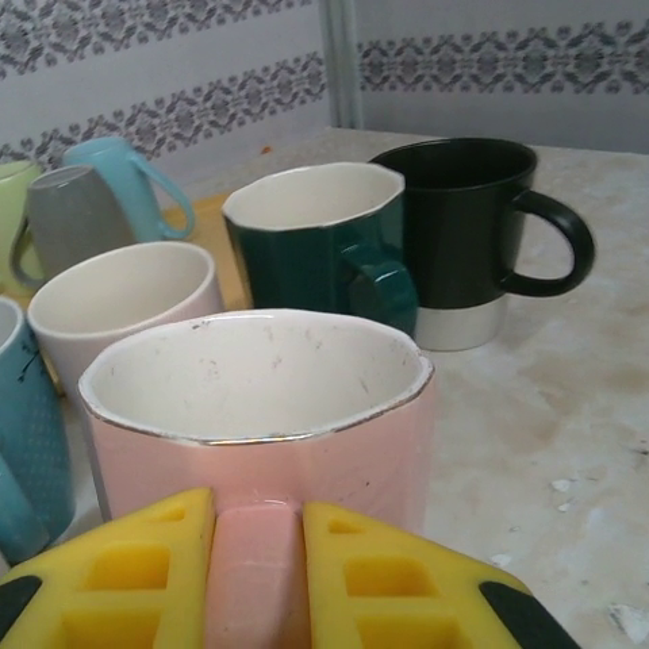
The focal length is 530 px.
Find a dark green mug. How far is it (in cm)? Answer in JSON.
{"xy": [319, 244], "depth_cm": 22.0}
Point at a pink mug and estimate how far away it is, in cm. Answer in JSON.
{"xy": [265, 407], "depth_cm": 16.3}
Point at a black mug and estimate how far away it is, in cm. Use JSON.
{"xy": [475, 230], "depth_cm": 26.0}
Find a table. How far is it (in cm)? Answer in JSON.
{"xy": [590, 407], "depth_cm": 25.5}
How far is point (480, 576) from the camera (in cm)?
6.4
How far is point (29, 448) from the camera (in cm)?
21.0
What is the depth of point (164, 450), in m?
0.095
